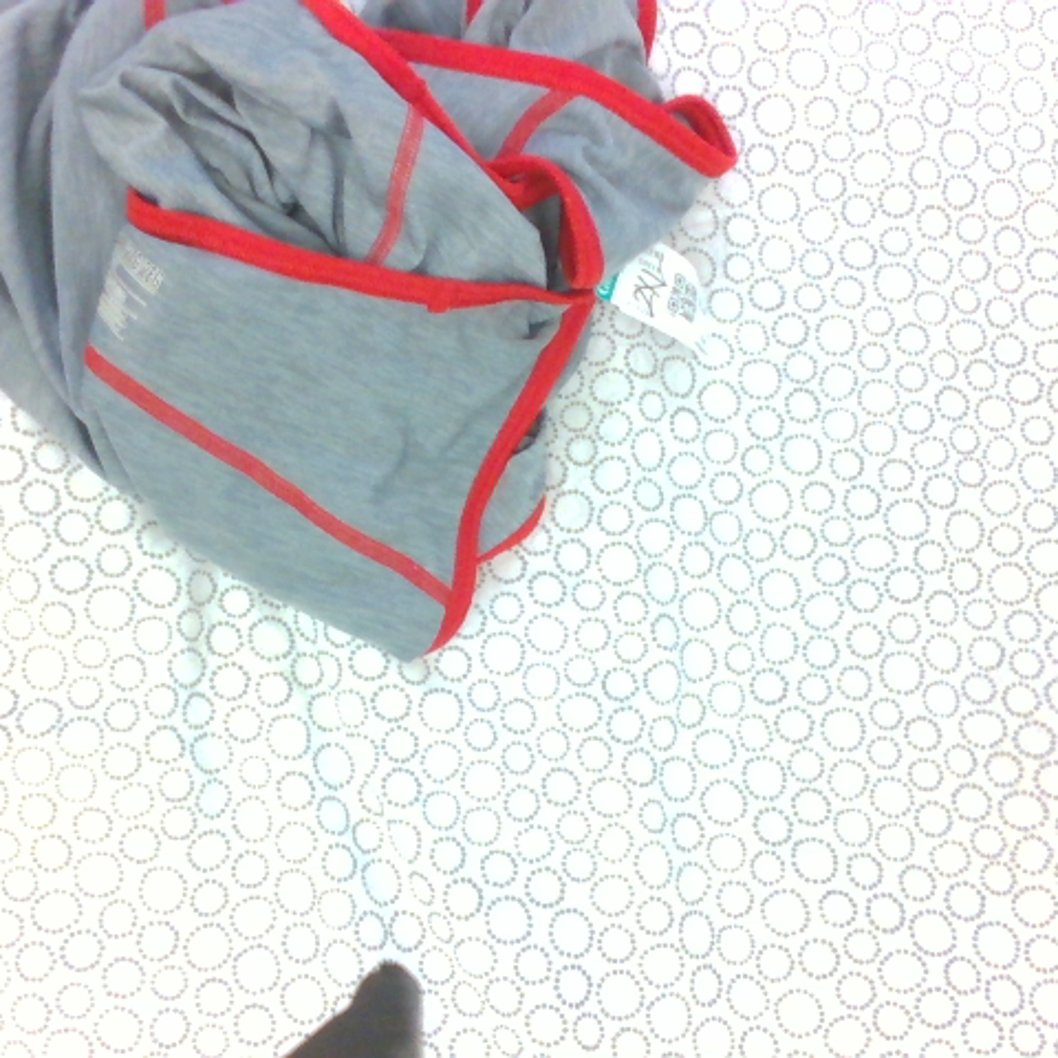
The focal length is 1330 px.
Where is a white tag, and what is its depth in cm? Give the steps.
Pixel: (664, 298)
Edges: (651, 326), (686, 260)
Size in pixels = √((686 - 651)² + (326 - 260)²) = 75 px
Physical size ≈ 3.1 cm
Distance from the camera = focal length · physical size / size in pixels = 1330 · 3.1 / 75 = 55.0 cm
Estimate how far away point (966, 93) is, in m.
0.546
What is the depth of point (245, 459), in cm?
48.3
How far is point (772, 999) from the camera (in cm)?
51.9
